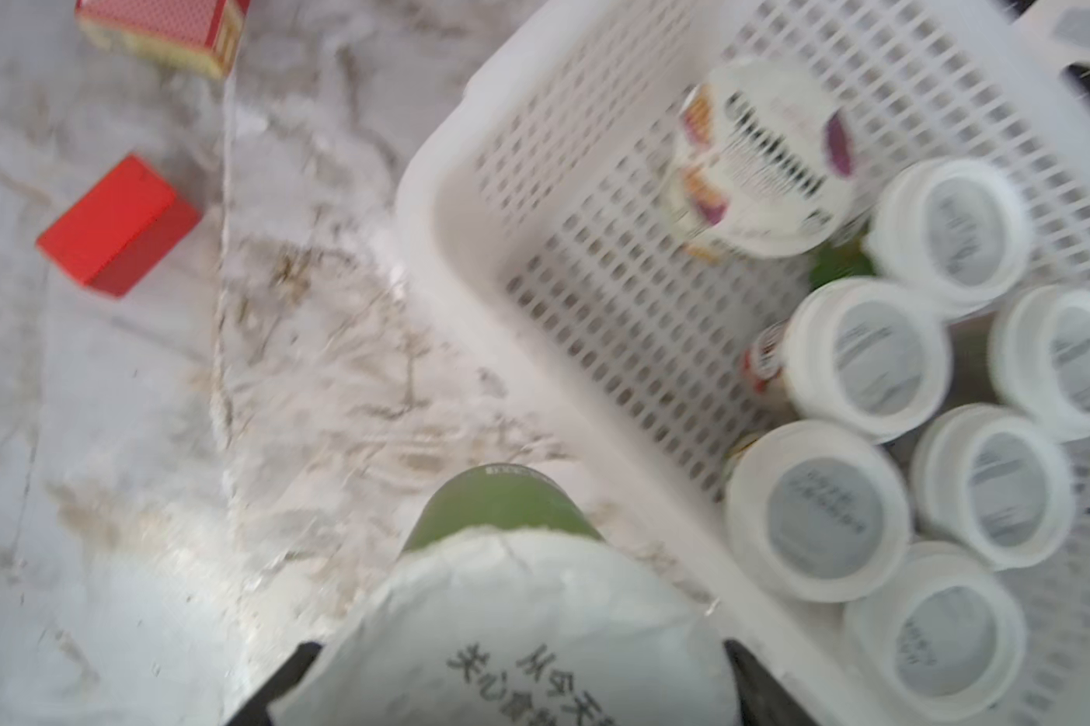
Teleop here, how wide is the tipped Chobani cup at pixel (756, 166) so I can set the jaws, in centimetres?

About 9.1 cm, judging by the image.

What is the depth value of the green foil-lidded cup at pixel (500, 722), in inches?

I'd say 2.7 in.

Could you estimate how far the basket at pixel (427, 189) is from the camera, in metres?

Roughly 0.188 m.

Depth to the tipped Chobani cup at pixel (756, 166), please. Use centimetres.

Roughly 25.4 cm.

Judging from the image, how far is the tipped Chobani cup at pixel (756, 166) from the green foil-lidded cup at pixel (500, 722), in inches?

Looks like 10.1 in.

